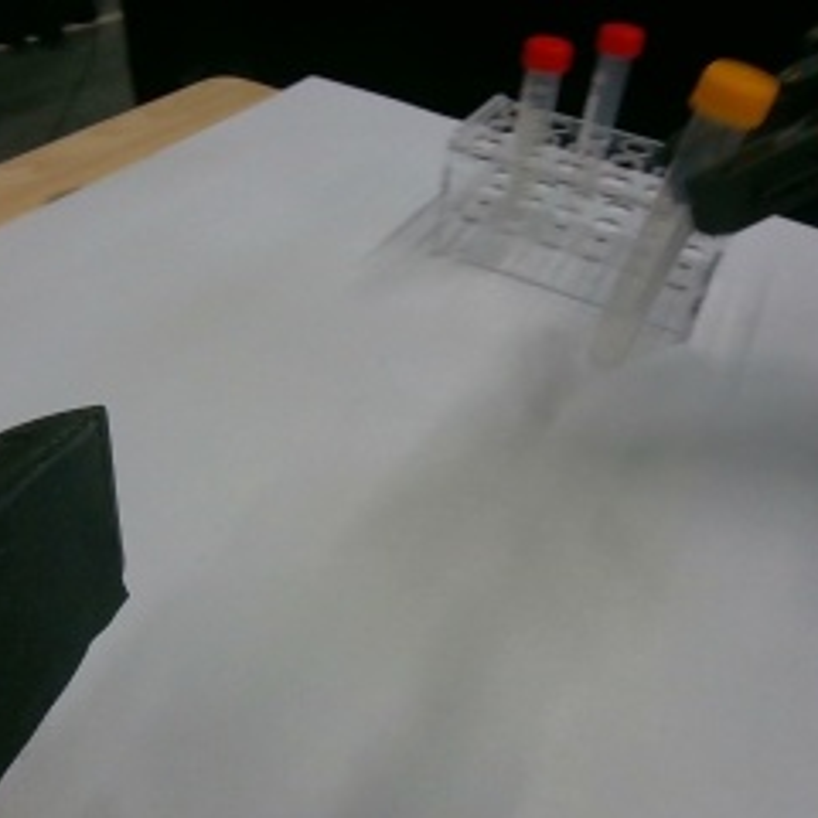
If this photo were flipped top-to-bottom, would the orange cap at [734, 93] appear to the right or left of the red cap at [547, 49]?

right

If the picture were gradually cropped from its left side, which of the red cap at [547, 49] or the orange cap at [734, 93] would survive longer?

the orange cap

Assuming the orange cap at [734, 93] and the red cap at [547, 49] were identical in real size, which would cover fewer pixels, the red cap at [547, 49] or the orange cap at [734, 93]?

the red cap

